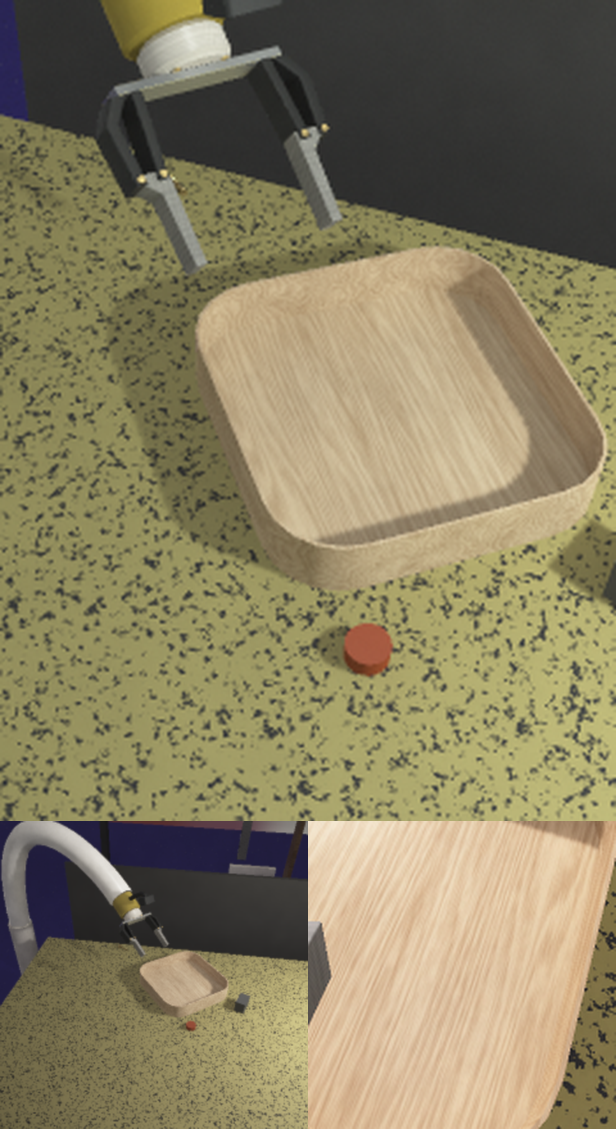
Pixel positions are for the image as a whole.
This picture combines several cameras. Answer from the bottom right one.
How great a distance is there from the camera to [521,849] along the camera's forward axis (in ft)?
0.973

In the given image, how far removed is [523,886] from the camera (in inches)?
11.39

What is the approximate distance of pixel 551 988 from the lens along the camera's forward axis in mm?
272

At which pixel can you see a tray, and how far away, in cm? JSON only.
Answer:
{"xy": [402, 890], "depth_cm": 28.5}

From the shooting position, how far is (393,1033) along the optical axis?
262 millimetres
